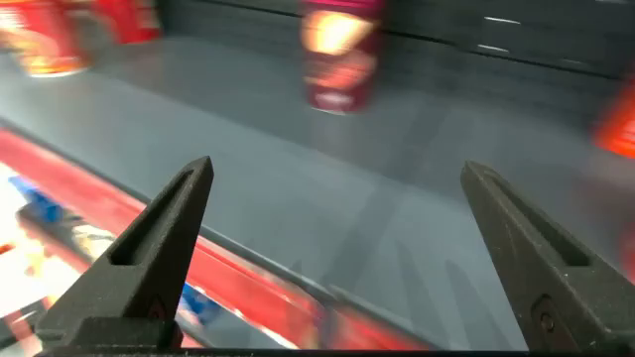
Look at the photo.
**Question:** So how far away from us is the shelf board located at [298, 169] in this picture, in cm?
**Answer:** Approximately 30.9 centimetres

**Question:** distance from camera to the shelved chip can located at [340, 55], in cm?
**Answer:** Approximately 32.6 centimetres

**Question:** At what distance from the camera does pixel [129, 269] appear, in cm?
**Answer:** Approximately 7.4 centimetres

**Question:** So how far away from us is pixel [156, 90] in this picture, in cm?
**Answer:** Approximately 41.2 centimetres

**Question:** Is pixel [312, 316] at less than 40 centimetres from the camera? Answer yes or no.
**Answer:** Yes

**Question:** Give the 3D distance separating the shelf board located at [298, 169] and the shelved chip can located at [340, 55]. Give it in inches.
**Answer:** Approximately 4.9 inches

